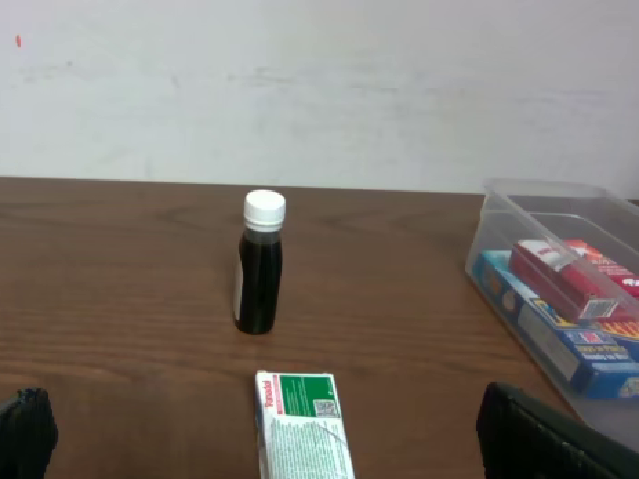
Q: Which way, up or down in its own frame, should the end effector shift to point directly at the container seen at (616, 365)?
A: down
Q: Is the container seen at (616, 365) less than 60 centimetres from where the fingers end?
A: yes
